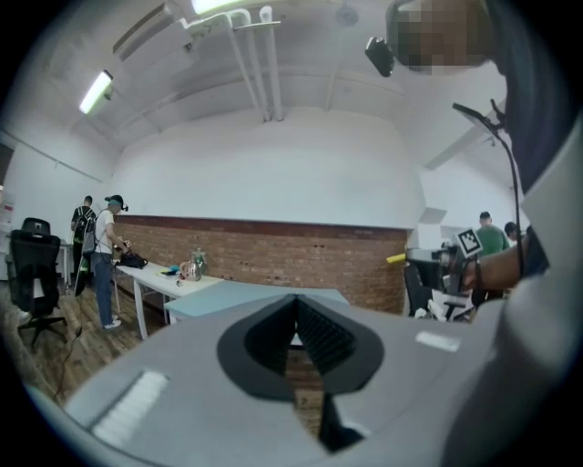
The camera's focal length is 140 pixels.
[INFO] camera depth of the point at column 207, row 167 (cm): 143.9
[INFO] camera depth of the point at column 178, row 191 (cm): 141.1
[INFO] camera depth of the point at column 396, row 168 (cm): 139.4
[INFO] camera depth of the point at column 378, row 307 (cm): 132.8
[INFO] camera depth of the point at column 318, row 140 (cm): 145.4
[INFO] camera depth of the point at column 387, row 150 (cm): 143.0
